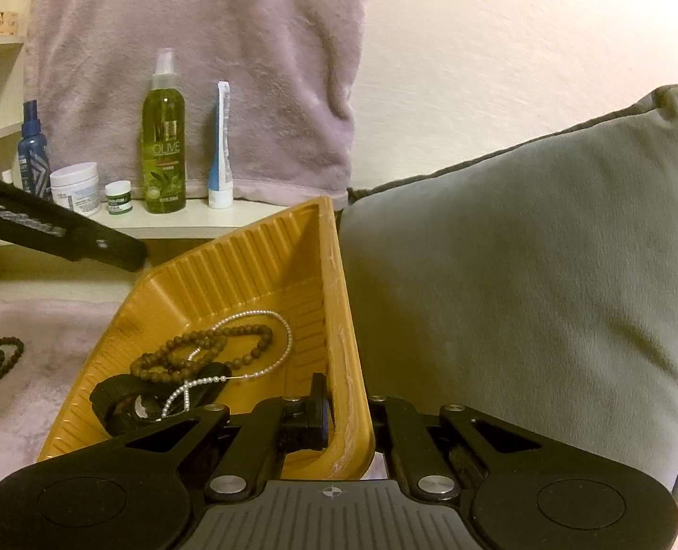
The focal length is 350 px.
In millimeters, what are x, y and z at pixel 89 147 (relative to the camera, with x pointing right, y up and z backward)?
(-304, 162, -335)

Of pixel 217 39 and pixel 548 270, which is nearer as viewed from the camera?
pixel 548 270

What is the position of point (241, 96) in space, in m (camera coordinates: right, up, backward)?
(-0.106, 0.199, -0.347)

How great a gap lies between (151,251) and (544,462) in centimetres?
38.8

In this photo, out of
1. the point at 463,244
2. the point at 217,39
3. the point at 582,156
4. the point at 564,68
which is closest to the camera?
the point at 582,156

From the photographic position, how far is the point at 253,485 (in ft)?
0.175

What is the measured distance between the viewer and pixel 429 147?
45.6 centimetres

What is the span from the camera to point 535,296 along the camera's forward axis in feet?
0.546

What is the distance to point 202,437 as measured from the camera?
0.068 m

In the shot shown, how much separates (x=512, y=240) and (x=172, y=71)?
35.3 centimetres

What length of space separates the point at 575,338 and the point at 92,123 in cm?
49.8

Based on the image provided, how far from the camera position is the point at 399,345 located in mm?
242

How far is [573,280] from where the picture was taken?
151 mm

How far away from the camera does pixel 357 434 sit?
0.089 metres

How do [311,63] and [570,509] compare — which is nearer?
[570,509]

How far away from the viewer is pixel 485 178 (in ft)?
0.714

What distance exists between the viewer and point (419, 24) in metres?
0.363

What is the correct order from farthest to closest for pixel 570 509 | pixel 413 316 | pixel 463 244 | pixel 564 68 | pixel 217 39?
pixel 564 68, pixel 217 39, pixel 413 316, pixel 463 244, pixel 570 509

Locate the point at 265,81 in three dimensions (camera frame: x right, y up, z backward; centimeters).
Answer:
(-7.9, 21.3, -34.0)

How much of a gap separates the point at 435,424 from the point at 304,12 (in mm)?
397

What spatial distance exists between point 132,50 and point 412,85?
1.138 feet

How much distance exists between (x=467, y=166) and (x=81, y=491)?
0.990 ft

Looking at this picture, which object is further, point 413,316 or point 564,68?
point 564,68
